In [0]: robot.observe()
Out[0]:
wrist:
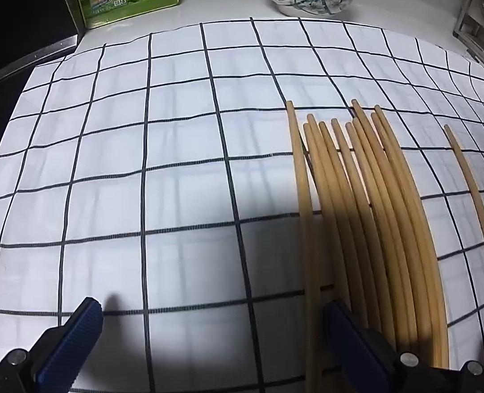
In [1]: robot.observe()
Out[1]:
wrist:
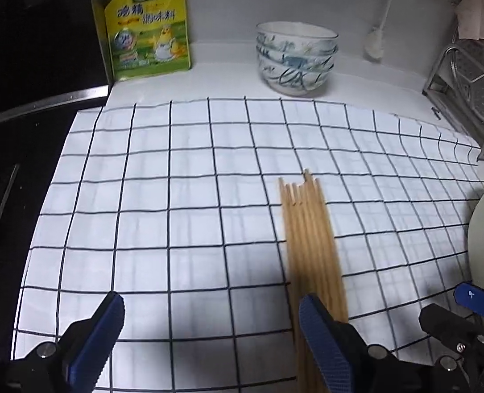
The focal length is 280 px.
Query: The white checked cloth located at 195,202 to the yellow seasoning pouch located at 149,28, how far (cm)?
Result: 30.2 centimeters
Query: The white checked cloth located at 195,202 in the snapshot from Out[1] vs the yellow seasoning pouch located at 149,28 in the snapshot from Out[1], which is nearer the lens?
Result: the white checked cloth
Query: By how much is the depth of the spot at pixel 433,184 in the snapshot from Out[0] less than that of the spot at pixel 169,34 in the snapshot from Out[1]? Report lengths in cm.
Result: 20.9 centimeters
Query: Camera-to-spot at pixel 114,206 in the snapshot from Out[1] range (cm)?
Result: 23.8 centimeters
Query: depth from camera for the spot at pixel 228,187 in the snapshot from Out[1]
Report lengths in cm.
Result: 26.9 centimeters
